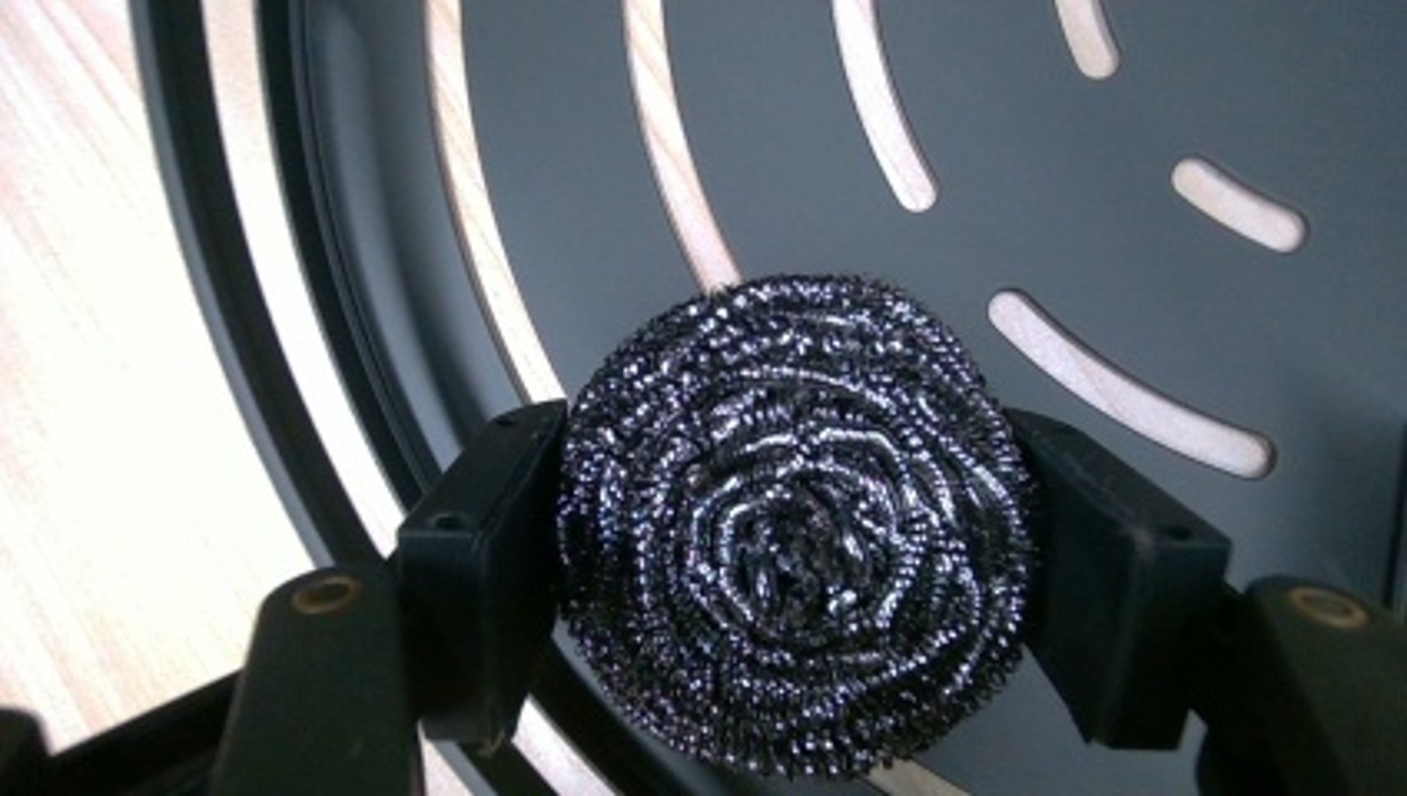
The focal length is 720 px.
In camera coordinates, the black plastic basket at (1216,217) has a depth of 5.1 inches.
